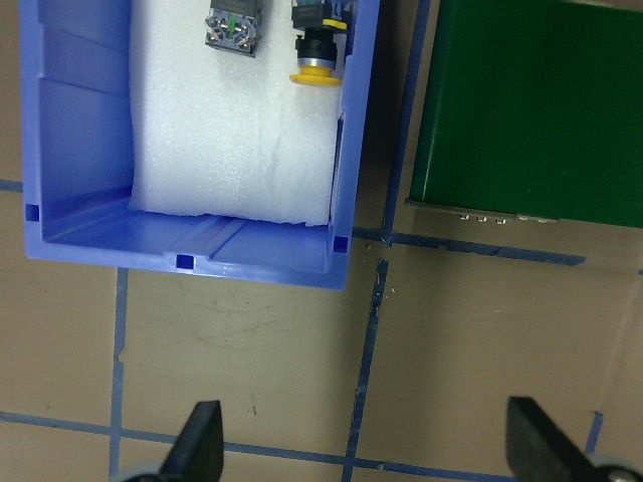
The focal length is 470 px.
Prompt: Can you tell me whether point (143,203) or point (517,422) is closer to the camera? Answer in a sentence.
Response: It looks like point (517,422) is nearer.

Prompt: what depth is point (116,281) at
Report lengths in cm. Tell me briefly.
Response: 43.9 cm from the camera.

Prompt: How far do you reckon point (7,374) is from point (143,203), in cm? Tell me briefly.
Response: Estimated: 24.2 cm.

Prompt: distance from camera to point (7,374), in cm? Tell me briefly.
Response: Approximately 46.1 cm.

